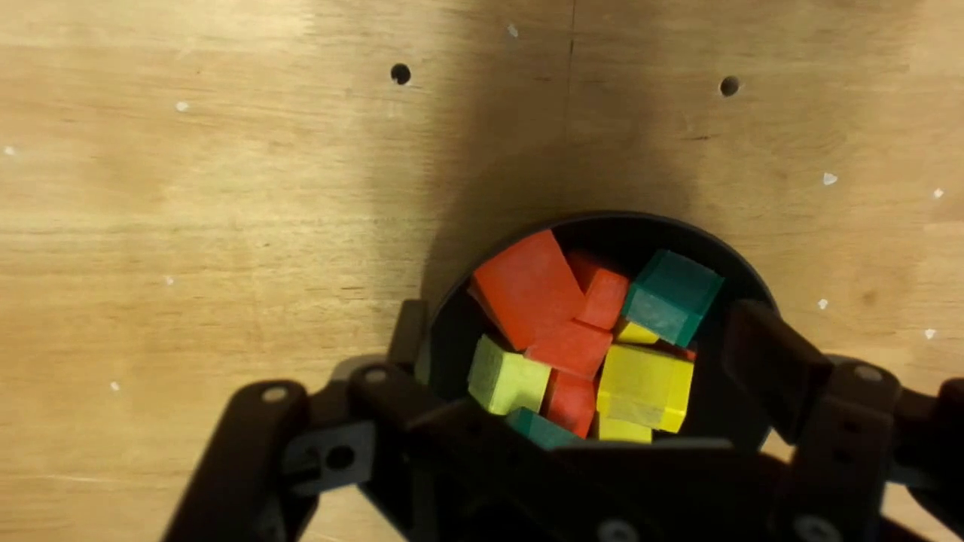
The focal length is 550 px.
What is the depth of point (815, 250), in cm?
30.4
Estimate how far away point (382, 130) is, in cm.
26.8
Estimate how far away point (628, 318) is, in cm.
26.5
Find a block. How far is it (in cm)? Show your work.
Location: (645, 385)
Edges: (599, 381), (688, 395)
Size in pixels = √((688 − 599)² + (395 − 381)²) = 90 px
True size ≈ 4.2 cm
Depth = focal length × true size / size in pixels = 550 × 4.2 / 90 = 25.7 cm
